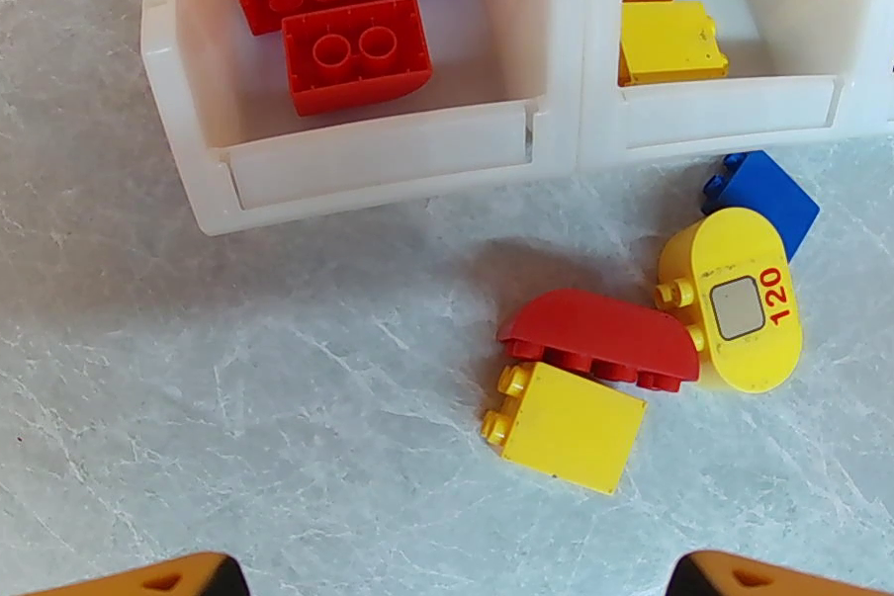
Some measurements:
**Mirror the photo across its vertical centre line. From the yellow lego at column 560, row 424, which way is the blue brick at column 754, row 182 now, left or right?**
left

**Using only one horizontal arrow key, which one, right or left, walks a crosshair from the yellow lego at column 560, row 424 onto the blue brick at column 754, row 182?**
right

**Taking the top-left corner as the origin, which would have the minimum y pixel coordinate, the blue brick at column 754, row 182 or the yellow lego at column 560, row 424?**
the blue brick

